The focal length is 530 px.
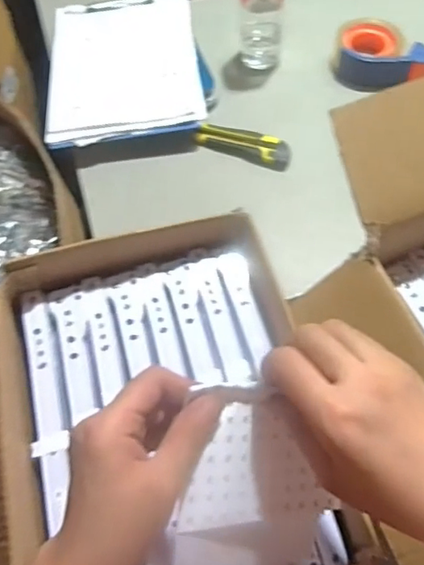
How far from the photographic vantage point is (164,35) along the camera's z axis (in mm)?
791

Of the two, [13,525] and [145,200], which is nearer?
[13,525]

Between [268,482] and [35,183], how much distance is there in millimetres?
567

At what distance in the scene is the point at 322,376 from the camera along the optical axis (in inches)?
12.41

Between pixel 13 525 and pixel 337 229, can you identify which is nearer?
pixel 13 525

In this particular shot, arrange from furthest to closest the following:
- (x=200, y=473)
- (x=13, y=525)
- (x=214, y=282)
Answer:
1. (x=214, y=282)
2. (x=13, y=525)
3. (x=200, y=473)

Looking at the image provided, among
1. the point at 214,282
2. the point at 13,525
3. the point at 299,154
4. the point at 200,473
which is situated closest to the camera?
the point at 200,473

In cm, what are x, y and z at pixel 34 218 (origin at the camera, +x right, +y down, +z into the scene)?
(-24.7, -9.3, 73.1)

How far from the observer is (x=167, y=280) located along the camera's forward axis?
1.793 ft

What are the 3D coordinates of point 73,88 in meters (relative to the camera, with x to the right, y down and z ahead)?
(-0.205, -0.291, 0.749)

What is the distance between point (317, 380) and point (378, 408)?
35 millimetres

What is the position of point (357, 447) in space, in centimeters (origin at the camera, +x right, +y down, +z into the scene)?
(7.7, 8.5, 29.5)

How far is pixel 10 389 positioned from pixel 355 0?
82.5 centimetres

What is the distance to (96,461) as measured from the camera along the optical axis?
0.321 metres

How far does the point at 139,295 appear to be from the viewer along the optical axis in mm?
537

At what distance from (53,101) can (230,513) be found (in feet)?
1.977

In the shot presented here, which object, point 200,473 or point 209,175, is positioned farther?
point 209,175

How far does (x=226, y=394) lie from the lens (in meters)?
0.365

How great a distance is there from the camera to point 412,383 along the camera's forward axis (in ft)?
1.034

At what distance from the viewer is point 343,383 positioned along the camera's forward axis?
0.305 metres

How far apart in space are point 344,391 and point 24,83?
2.944 feet

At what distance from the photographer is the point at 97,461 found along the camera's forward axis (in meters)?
0.320

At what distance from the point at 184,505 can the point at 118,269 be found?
25.1cm
